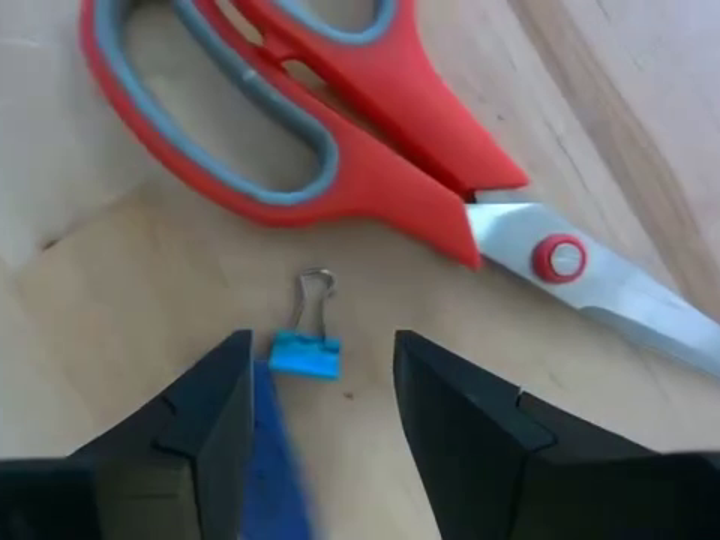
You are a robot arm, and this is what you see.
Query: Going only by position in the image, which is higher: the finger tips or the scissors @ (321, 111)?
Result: The scissors @ (321, 111).
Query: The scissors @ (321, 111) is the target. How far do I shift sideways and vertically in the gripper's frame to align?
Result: Left by 0.4 cm, up by 5.1 cm.
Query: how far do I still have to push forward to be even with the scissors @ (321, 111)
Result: Roughly 1.0 cm.
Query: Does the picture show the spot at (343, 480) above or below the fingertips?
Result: Below.
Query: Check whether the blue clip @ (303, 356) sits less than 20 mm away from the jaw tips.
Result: Yep.
